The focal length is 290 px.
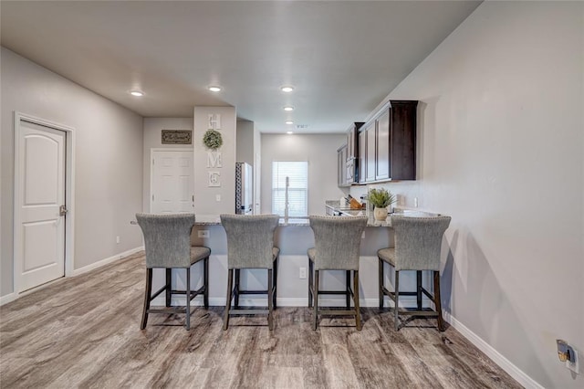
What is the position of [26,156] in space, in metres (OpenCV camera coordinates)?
(-3.10, -0.44, 3.41)

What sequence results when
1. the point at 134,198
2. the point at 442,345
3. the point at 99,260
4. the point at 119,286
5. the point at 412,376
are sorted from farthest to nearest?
the point at 134,198 > the point at 99,260 > the point at 119,286 > the point at 442,345 > the point at 412,376

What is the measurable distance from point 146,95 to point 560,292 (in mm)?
5188

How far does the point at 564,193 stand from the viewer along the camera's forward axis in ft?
5.13

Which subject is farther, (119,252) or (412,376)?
(119,252)

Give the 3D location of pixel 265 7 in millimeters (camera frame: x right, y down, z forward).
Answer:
(-215, -1491, 2332)

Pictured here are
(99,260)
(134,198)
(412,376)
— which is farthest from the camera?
(134,198)

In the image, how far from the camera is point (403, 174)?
3.36 m

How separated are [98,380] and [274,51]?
312 cm

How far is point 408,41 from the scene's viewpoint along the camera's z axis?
2834 mm

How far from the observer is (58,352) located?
2.20 meters

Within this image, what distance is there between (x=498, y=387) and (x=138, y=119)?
6.46 m

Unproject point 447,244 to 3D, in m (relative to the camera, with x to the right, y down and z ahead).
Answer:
(1.45, 0.46, 2.73)

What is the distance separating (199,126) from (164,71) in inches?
61.8

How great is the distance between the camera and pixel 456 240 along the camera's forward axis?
2.57 meters

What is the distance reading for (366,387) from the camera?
5.97 feet

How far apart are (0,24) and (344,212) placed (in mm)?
4734

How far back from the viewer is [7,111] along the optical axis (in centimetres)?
312

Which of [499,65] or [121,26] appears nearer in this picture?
[499,65]

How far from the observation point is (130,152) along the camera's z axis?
553 cm

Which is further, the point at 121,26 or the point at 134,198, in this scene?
the point at 134,198

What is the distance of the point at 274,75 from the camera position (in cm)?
367

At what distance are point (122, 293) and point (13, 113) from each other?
7.59ft
